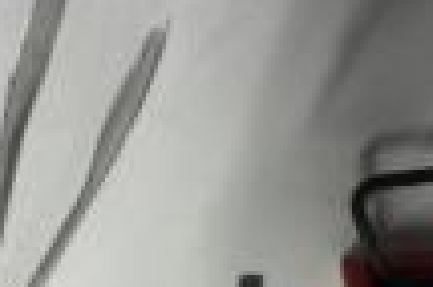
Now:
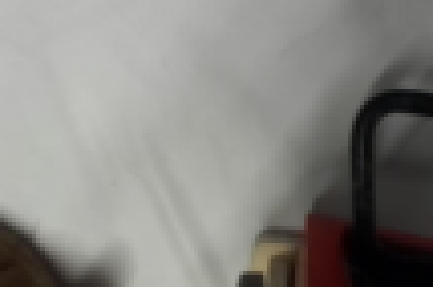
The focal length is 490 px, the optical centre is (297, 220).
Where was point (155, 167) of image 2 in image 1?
out of view
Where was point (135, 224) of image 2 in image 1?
out of view
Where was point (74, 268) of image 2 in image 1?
out of view
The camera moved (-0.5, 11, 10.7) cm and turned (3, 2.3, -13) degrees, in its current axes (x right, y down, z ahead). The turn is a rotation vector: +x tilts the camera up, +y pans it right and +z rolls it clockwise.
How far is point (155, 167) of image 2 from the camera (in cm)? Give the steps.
Match in image 1: out of view, so can't triangulate
Estimated depth ~ 22.2 cm
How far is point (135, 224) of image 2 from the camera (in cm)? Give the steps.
Match in image 1: out of view, so can't triangulate
Estimated depth ~ 23.1 cm
